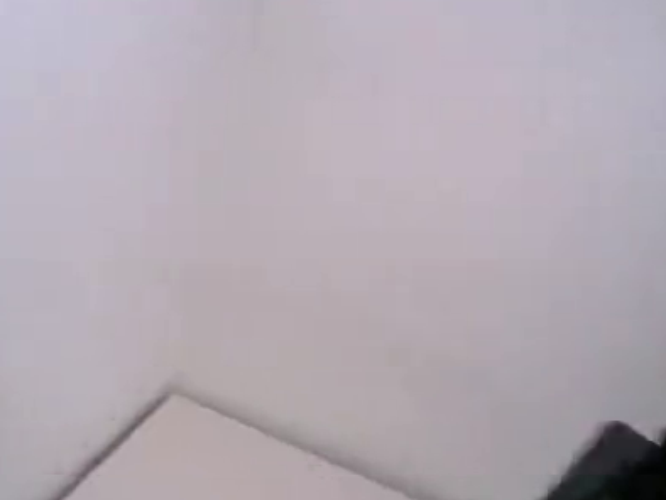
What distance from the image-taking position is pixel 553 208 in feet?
2.878

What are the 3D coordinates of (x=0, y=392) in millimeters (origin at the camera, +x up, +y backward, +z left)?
(-135, -599, 317)

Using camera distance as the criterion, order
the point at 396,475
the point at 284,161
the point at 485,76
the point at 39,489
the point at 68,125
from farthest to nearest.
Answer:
1. the point at 396,475
2. the point at 284,161
3. the point at 485,76
4. the point at 39,489
5. the point at 68,125

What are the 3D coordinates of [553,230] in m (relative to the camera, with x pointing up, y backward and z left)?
(0.023, -0.884, -0.286)

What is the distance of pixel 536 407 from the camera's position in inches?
37.22

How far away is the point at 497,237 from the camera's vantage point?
0.904m

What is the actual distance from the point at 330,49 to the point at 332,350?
1.404 ft

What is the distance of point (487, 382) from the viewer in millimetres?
955

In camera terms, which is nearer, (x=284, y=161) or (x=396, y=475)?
(x=284, y=161)

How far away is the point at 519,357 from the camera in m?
0.935

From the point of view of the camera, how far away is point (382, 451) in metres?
1.022

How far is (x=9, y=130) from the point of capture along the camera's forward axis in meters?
0.508

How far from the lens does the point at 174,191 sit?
2.766 ft

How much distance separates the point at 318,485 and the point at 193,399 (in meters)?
0.260

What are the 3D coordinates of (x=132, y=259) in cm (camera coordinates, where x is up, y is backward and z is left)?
(-1.2, -78.7, 24.2)

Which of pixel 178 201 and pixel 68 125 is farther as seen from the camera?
pixel 178 201

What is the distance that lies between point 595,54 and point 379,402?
0.552 metres

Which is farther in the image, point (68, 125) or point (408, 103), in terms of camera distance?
point (408, 103)

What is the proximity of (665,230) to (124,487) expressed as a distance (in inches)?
30.19

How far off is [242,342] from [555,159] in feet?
1.723

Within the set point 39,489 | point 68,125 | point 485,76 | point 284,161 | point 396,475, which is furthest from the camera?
point 396,475

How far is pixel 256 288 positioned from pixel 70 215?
41.4 cm

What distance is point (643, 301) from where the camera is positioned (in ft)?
2.880
